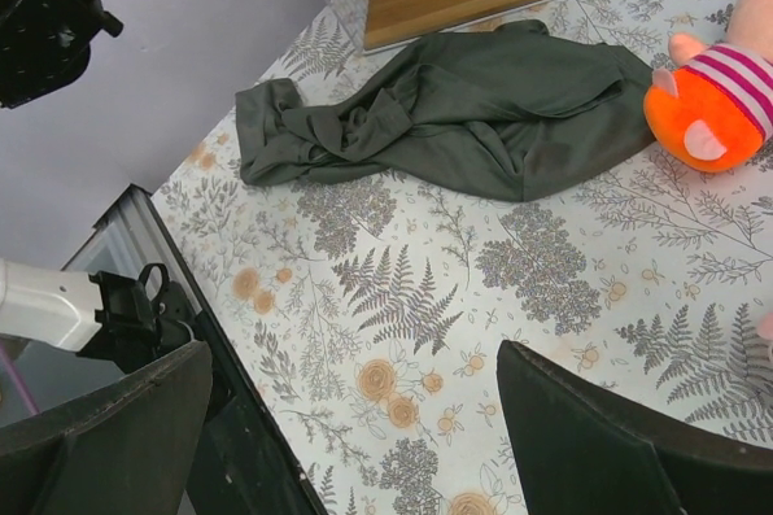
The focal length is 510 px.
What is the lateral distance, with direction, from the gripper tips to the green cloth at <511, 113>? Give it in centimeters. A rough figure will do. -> Right by 15 cm
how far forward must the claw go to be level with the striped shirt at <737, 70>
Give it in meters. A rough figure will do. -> Roughly 0.27 m
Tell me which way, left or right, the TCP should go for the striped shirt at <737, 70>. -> Right
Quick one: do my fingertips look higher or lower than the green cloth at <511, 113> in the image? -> Lower
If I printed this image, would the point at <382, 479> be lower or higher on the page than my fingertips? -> Lower
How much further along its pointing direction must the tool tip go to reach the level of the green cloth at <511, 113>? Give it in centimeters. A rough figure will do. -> Roughly 36 cm
